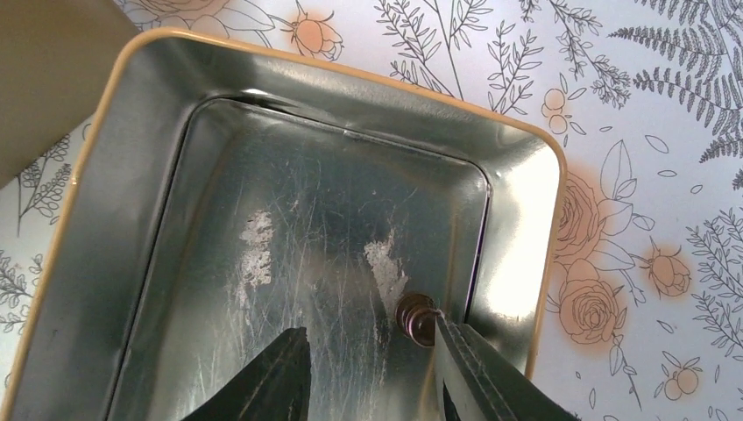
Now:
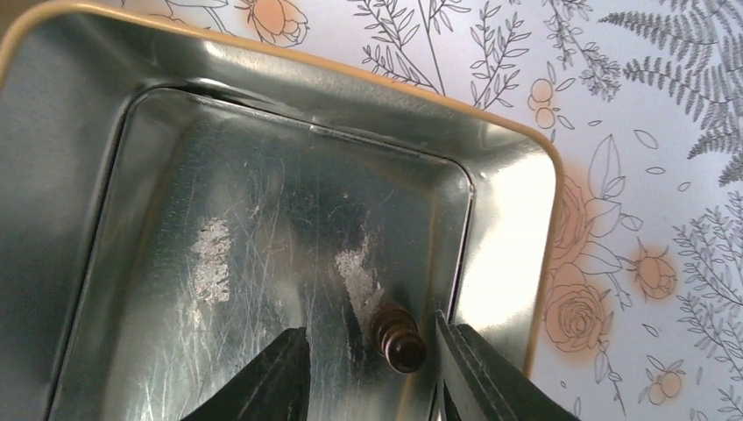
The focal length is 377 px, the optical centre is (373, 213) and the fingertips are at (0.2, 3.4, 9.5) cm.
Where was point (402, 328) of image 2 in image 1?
[423, 306]
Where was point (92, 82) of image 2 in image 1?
[169, 92]
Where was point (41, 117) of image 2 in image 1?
[134, 120]
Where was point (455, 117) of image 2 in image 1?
[470, 118]
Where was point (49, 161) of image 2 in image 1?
[135, 156]
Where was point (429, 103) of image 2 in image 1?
[448, 106]
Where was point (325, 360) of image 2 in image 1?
[354, 339]
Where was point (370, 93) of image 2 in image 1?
[397, 99]
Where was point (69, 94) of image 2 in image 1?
[154, 101]
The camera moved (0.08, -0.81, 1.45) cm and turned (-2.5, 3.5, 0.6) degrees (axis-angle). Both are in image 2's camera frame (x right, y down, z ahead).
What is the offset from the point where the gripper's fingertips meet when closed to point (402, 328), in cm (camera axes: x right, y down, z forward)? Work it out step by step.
In image 1: (423, 306)
Lens distortion: small
Corrected for the turn = (423, 306) rotated by (2.5, -3.5, -0.6) degrees = (400, 288)
Parallax in y = 288 − 328 = -40 px
Pixels from centre = 288 − 213 = 75 px
Depth = (focal length × move down − pixels from centre × move ahead) ÷ parallax = (377 × (-0.81) − 75 × 1.45) ÷ (-40) = (-305.37 − 108.75) ÷ (-40) = -414.12 ÷ (-40) = 10.4 cm
Right of the camera = (x − centre x) × depth ÷ focal length = (402 − 373) × 10.4 ÷ 377 = 0.8 cm
Down from the camera = (y − centre y) × depth ÷ focal length = (328 − 213) × 10.4 ÷ 377 = 3.2 cm
Offset = (right, down, depth) − fingertips = (0.8, 3.2, 10.4) − (0.2, 3.4, 9.5) = (0.6, -0.2, 0.9) cm
Would the fingertips close on that exact spot? maybe
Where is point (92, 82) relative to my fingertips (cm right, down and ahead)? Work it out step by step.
In image 1: (169, 92)
Lens distortion: small
Corrected for the turn = (169, 92) rotated by (2.5, -3.5, -0.6) degrees = (133, 71)
Parallax in x = 133 − 92 = 41 px
Pixels from centre = 133 − 373 = -240 px
Depth = (focal length × move right − pixels from centre × move ahead) ÷ parallax = (377 × 0.08 − (-240) × 1.45) ÷ 41 = (30.16 − (-348)) ÷ 41 = 378.16 ÷ 41 = 9.2 cm
Right of the camera ≈ -7.0 cm
Down from the camera ≈ -3.3 cm
Offset = (right, down, depth) − fingertips = (-7.0, -3.3, 9.2) − (0.2, 3.4, 9.5) = (-7.2, -6.7, -0.3) cm
Would the fingertips close on that exact spot? no
